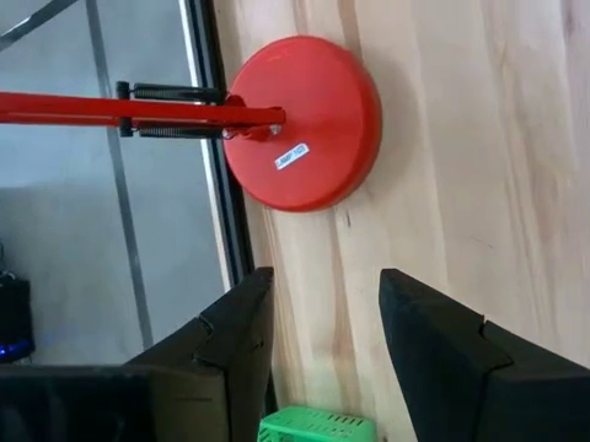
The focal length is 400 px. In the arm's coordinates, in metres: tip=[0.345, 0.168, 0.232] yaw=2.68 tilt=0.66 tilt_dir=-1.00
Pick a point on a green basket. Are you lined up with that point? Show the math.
Green basket: at (300, 424)
Spot straight below the gripper: (479, 243)
Gap right in the image ≈ -0.139 m
Gap up in the image ≈ -0.163 m
Image right, in the arm's axes = (cos(yaw), sin(yaw)) = (cos(2.68), sin(2.68)) = (-0.895, 0.445)
Image up, in the arm's axes = (-sin(yaw), cos(yaw)) = (-0.445, -0.895)
Move = gap right × image right + gap up × image up = -0.139 × (-0.895, 0.445) + (-0.163) × (-0.445, -0.895) = (0.197, 0.084) m
Goal = tip + move = (0.345, 0.168) + (0.197, 0.084) = (0.542, 0.252) m
Distance to move = √(0.197² + 0.084²) = 0.214 m
Lined up (within 0.02 m)? 0.214 ≥ 0.02, so no
